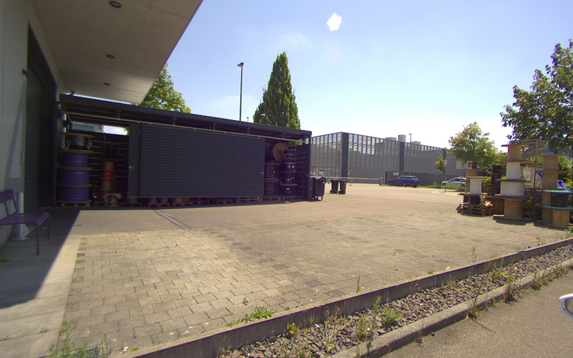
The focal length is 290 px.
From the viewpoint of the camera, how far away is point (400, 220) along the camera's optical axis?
8.99 metres

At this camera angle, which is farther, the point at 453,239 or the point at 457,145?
the point at 457,145

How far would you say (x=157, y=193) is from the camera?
37.9 feet

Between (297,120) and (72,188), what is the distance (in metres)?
14.2

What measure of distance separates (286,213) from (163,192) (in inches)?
208

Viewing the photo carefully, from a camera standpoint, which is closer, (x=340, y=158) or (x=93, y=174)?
(x=93, y=174)

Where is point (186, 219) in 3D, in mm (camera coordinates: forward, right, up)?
(8098, -2808, -1007)

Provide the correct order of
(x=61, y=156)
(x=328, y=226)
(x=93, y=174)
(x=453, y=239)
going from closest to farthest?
(x=453, y=239)
(x=328, y=226)
(x=61, y=156)
(x=93, y=174)

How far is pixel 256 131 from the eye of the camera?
16.0 m

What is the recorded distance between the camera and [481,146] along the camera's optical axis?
3059 cm

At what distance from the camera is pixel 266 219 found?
8.36 meters

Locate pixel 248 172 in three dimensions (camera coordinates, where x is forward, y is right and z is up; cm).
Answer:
(1364, -185, 39)

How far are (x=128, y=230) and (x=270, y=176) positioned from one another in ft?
29.9

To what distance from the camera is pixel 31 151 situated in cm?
915

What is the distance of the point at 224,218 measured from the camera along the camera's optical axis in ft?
27.8

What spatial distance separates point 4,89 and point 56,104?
7.62m

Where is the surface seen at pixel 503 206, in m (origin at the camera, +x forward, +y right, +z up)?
(10.88, 7.96, -0.89)

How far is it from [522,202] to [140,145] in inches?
628

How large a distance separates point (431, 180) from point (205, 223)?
142ft

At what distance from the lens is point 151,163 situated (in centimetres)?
1135

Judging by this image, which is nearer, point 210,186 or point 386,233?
point 386,233

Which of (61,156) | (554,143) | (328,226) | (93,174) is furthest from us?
(554,143)

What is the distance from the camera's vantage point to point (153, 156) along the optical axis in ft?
37.3
